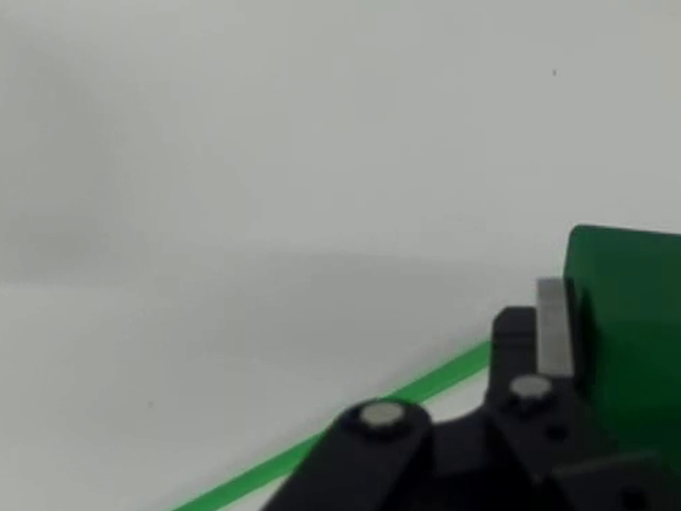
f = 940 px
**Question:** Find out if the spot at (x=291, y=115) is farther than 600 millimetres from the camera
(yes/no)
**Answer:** No.

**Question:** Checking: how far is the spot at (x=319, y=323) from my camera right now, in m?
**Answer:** 0.339 metres.

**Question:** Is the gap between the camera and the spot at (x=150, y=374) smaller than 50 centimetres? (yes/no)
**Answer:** Yes.

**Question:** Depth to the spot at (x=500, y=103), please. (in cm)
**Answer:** 28.9 centimetres.

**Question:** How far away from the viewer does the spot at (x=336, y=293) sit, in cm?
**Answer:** 33.2 centimetres.

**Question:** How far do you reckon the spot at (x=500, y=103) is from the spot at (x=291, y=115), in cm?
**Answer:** 6.7 centimetres.

